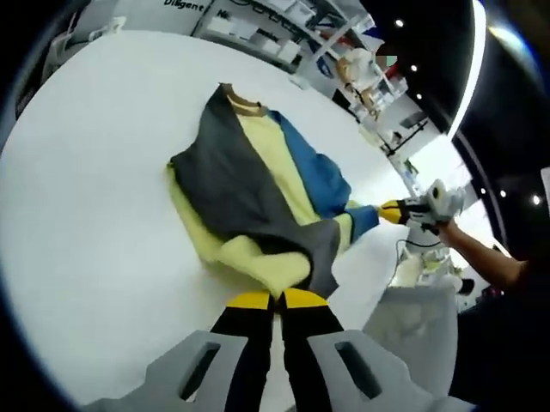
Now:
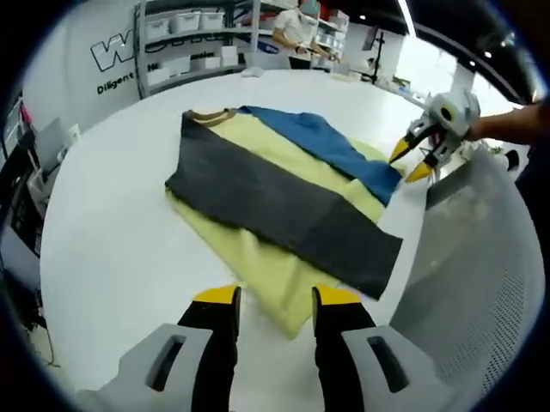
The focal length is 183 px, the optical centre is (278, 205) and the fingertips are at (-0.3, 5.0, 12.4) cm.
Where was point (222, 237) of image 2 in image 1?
[210, 248]
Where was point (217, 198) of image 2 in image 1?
[219, 207]
